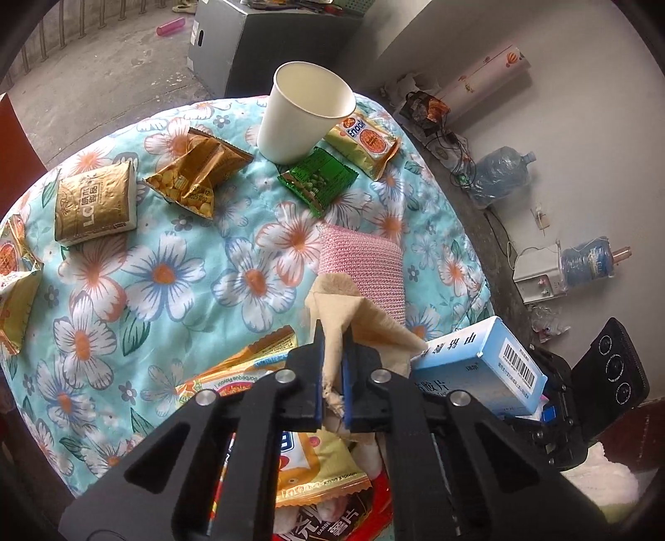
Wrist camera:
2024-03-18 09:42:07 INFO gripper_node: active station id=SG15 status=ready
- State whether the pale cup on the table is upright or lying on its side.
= Upright
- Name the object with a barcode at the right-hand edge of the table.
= It is a blue and white box.
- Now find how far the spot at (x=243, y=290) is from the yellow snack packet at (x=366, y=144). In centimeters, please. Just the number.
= 21.1
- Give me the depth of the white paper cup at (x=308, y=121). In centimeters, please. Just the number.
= 16.8
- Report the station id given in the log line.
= SG15
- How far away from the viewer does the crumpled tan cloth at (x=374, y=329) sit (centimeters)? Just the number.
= 12.6
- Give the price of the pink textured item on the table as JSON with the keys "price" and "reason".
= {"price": null, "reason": "The photo doesn't show what it cost."}
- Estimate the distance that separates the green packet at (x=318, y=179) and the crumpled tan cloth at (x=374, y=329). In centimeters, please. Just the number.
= 15.5
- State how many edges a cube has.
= 12 edges
